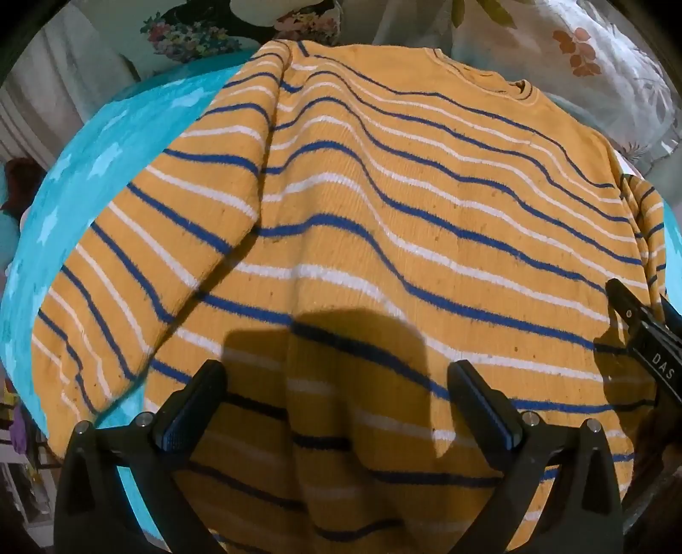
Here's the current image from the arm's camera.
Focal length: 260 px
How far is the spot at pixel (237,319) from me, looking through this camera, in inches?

About 4.4 in.

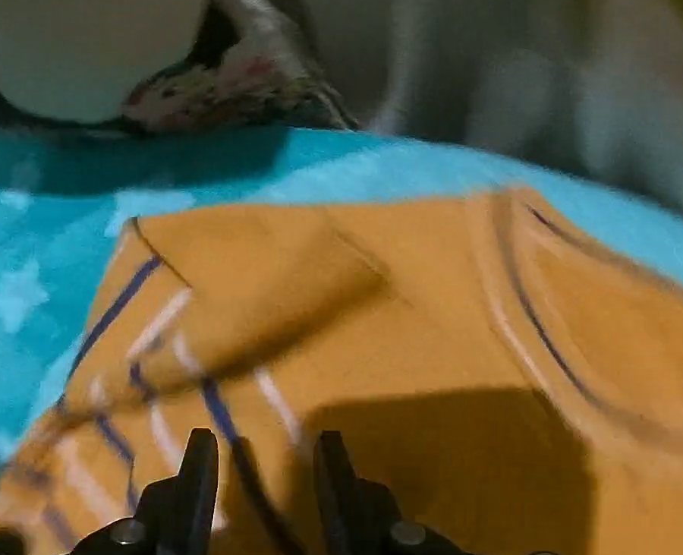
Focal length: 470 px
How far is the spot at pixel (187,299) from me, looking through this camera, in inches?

About 7.2 in.

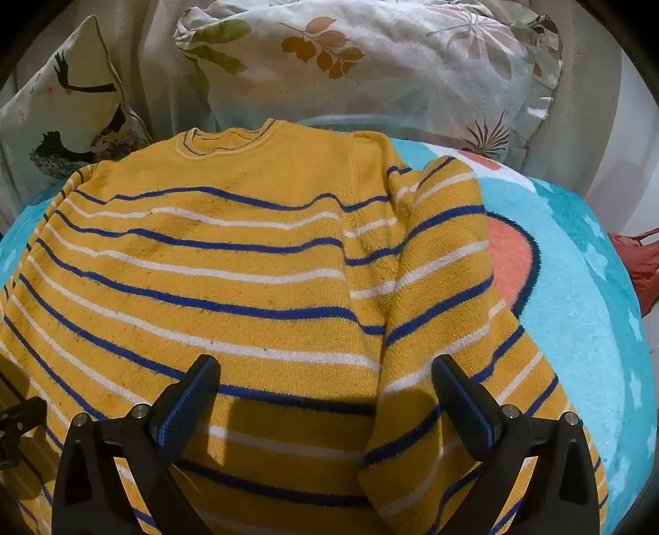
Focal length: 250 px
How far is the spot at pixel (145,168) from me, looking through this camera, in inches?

About 8.0 in.

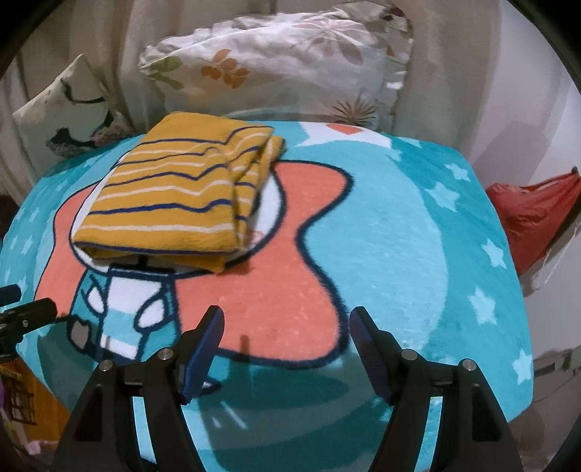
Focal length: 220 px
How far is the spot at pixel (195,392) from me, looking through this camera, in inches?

About 2.6 in.

